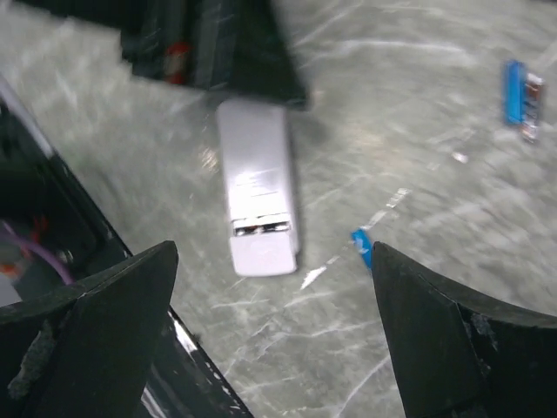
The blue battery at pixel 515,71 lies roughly 21.2 cm from the fingertips.
